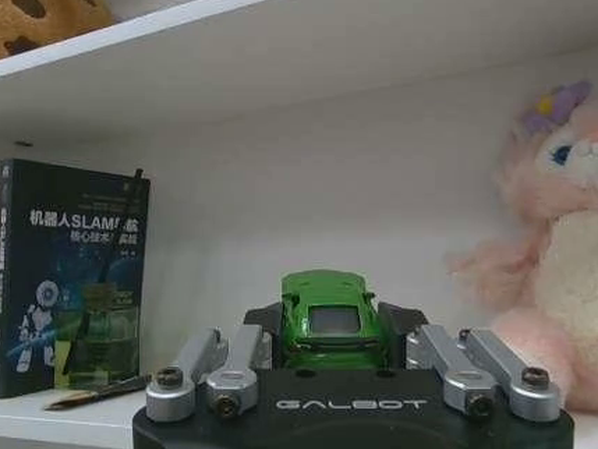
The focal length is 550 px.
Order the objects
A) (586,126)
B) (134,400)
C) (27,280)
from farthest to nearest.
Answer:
(27,280)
(134,400)
(586,126)

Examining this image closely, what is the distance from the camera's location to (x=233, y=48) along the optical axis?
0.495m

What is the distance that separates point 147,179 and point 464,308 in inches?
17.48

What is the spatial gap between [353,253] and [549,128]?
0.245m

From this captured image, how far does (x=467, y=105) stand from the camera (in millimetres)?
573

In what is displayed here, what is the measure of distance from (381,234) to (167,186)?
1.002 ft

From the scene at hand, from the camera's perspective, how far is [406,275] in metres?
0.590

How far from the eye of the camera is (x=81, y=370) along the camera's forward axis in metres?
0.617

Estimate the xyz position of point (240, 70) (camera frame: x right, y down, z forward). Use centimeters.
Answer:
(-5.9, -15.7, 54.8)

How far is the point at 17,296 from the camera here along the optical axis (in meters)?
0.598

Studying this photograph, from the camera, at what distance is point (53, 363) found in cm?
63.0

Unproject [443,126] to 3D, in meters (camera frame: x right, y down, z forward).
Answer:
(0.156, -0.106, 0.583)

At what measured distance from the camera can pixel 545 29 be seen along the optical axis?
48.3 cm

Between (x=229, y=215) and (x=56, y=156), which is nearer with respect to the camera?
(x=229, y=215)

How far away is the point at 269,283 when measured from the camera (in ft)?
2.168

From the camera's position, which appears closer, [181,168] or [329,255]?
[329,255]

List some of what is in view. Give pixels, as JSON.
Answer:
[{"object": "green car", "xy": [331, 317]}]

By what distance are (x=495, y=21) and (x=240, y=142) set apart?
342 millimetres
